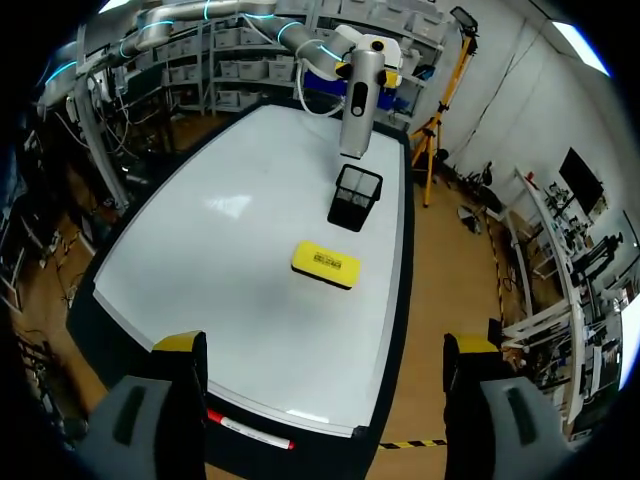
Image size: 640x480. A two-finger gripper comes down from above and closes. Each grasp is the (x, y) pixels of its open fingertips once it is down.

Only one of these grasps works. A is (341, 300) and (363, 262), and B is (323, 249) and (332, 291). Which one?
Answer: B

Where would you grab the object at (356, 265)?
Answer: [[308, 286], [320, 243]]

